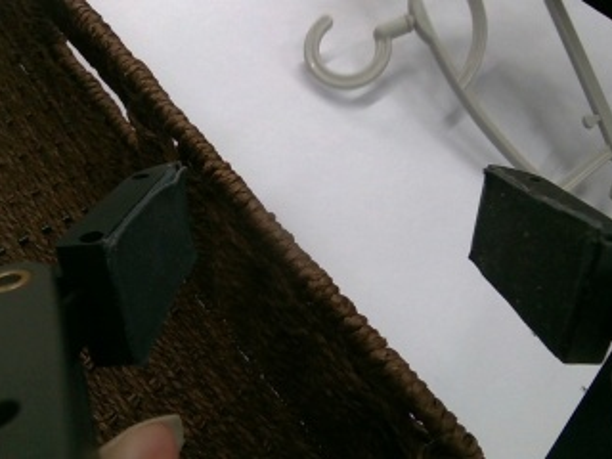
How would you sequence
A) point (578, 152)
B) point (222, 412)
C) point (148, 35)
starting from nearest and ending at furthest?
1. point (222, 412)
2. point (148, 35)
3. point (578, 152)

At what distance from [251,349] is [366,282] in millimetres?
81

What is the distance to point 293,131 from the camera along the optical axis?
0.290 metres

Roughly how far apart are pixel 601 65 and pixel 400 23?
0.232 m

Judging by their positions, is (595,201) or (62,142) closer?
(62,142)

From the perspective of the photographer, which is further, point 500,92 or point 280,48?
point 500,92

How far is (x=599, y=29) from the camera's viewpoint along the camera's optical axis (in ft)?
1.486

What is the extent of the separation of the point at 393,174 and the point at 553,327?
0.212 metres

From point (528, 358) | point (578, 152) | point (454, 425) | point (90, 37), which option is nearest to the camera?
point (454, 425)

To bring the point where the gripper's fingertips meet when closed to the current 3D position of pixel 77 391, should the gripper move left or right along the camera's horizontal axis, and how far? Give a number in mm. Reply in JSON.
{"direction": "left", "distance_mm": 36}

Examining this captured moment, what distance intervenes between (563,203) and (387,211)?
0.611 ft

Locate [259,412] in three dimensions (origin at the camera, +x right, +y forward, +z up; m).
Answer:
(-0.022, 0.195, -0.086)

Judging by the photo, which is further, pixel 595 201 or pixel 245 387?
pixel 595 201

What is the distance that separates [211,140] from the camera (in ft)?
0.892

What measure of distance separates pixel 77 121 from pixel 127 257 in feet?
0.653

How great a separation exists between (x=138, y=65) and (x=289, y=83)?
19.5 cm

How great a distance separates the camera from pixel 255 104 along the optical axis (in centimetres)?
29.6

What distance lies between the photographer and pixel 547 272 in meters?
0.086

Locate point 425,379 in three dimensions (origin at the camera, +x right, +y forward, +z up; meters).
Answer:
(0.064, 0.221, -0.081)

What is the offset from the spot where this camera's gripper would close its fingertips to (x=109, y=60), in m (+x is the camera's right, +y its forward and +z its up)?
(-0.070, 0.029, 0.051)

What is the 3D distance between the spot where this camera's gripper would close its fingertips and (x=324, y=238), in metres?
0.145

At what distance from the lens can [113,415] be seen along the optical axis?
7.22 inches

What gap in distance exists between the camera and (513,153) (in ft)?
1.039

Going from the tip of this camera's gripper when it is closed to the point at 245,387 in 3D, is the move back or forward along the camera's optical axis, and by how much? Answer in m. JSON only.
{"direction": "forward", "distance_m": 0.092}

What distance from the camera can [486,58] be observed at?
1.251 feet

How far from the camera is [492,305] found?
9.95 inches

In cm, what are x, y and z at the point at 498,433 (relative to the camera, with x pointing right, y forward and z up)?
(10.1, 21.5, -10.7)
